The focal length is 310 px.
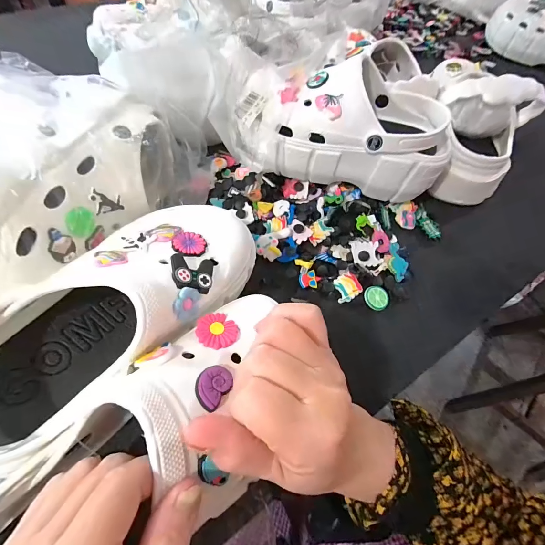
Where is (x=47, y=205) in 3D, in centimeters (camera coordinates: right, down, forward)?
(-17.6, -5.2, 24.4)

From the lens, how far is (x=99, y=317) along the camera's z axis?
9.27 inches

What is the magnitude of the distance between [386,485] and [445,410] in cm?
104.7

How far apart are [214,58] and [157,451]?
0.35 metres

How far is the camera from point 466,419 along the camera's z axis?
3.447 ft

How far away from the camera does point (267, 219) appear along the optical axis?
371mm

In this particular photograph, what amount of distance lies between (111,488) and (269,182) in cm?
34.0

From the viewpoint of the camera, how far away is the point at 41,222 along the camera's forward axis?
24.1 cm

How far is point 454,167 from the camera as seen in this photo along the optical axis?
15.07 inches

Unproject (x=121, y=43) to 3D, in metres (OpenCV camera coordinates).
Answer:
(-0.138, -0.210, 0.285)

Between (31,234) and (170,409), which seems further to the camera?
(31,234)

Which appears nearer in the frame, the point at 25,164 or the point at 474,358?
the point at 25,164

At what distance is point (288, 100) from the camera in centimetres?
33.9

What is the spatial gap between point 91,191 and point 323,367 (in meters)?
0.24

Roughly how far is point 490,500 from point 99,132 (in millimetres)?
445

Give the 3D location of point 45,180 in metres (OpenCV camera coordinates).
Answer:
(-0.178, -0.072, 0.244)

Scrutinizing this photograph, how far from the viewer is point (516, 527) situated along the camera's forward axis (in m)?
0.23

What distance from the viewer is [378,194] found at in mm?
383

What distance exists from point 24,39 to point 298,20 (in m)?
0.55

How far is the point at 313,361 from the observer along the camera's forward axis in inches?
6.70

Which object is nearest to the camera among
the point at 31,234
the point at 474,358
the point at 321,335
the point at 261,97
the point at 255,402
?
the point at 255,402

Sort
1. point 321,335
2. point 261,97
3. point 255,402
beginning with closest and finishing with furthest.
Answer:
1. point 255,402
2. point 321,335
3. point 261,97

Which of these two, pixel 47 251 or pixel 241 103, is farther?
pixel 241 103
